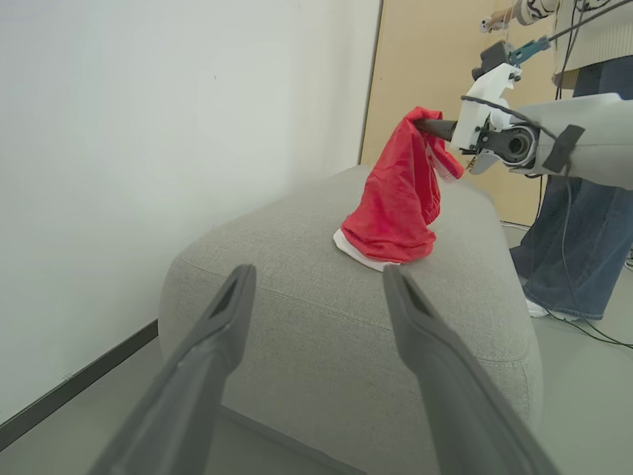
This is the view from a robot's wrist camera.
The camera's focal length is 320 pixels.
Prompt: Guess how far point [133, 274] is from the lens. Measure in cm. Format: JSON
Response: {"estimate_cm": 70.7}

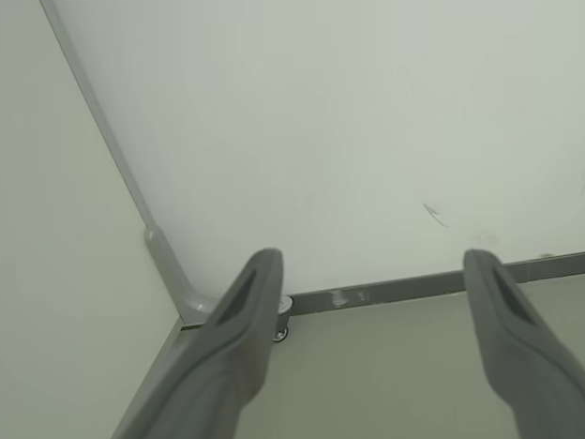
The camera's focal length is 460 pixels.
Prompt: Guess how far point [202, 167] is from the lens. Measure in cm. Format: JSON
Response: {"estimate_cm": 80.0}

